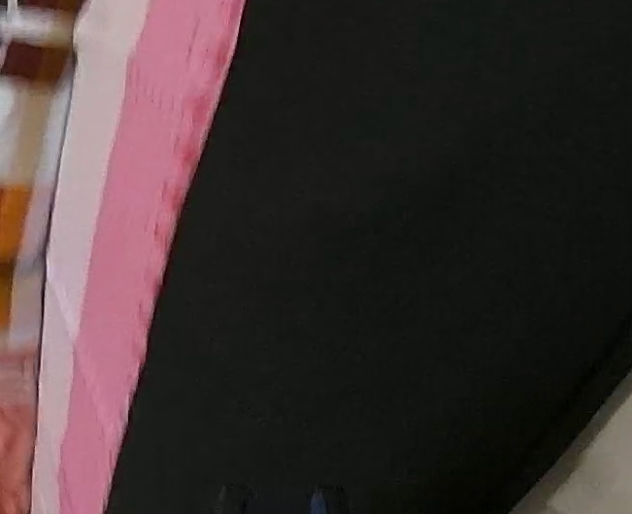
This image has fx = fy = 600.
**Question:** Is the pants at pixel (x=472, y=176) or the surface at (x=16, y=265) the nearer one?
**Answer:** pants at pixel (x=472, y=176)

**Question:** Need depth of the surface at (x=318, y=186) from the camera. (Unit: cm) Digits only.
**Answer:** 19.1

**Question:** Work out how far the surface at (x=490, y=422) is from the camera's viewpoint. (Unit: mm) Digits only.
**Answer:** 135

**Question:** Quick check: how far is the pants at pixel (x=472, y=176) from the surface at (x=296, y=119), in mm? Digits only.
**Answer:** 77

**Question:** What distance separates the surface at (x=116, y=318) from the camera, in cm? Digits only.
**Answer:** 37.9

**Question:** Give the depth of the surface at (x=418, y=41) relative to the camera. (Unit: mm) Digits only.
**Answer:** 161

